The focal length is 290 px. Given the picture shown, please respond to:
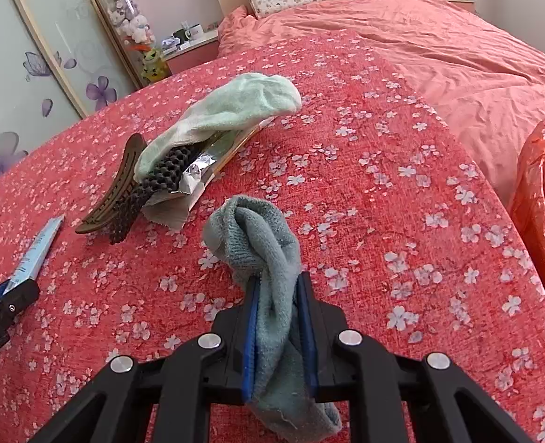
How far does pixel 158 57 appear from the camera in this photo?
1722mm

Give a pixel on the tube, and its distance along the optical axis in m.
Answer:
(40, 248), 0.193 m

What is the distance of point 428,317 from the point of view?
0.339 feet

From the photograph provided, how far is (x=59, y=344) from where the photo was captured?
5.54 inches

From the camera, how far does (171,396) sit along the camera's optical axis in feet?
0.19

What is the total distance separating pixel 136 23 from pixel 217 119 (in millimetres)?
2084

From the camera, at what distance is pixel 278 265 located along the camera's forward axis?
10.9 cm

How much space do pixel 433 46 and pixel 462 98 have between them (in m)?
0.43

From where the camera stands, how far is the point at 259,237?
0.12m

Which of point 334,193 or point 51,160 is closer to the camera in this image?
point 334,193

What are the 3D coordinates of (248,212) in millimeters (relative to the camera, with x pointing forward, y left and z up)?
(123, 10, 4)

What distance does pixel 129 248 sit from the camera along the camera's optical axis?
0.18 m

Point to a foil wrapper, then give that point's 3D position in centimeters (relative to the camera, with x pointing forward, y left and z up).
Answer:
[199, 171], at (16.4, 4.3, 2.9)

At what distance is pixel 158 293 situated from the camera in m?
0.15

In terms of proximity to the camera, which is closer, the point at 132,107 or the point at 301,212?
the point at 301,212

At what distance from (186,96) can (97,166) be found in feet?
0.42

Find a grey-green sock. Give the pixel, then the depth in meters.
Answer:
[258,237], 0.116 meters

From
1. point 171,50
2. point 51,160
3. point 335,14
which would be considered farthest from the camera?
point 171,50

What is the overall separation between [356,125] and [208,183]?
11.1cm

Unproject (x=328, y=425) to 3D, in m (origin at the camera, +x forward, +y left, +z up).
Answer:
(0.082, -0.019, -0.072)
